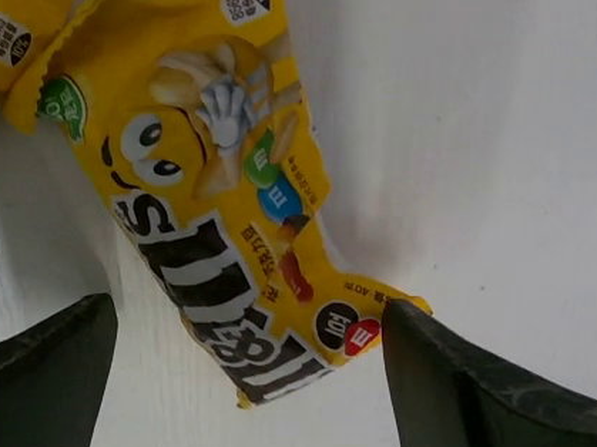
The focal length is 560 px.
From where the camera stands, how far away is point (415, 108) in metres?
0.156

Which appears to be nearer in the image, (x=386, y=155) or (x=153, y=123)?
(x=153, y=123)

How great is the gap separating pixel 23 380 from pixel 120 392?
0.257ft

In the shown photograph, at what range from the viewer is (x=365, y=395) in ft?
0.673

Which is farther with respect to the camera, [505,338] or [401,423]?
[505,338]

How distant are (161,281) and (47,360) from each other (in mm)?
29

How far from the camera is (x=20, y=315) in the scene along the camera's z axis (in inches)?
5.63

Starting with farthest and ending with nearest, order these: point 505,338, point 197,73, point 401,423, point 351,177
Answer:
point 505,338 → point 351,177 → point 401,423 → point 197,73

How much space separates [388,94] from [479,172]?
0.143 ft

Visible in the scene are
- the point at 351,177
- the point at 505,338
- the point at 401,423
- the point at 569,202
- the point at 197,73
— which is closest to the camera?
the point at 197,73

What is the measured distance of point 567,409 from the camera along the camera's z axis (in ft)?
0.245

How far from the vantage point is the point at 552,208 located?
0.193 metres

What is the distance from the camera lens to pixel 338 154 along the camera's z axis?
0.508 feet

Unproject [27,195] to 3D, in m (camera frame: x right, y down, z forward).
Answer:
(-0.064, -0.007, 0.129)

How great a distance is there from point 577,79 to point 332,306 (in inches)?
3.98

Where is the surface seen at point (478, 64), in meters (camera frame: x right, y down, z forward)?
(0.049, -0.043, 0.157)

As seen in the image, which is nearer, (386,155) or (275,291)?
(275,291)

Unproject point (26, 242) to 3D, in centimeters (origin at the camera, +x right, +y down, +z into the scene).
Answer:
(-6.7, 0.5, 13.4)

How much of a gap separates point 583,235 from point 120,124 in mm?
170

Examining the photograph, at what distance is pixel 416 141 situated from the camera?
16.1cm

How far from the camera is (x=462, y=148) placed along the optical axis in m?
0.168

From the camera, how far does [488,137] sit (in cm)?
16.9

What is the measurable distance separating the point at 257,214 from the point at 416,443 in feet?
0.188
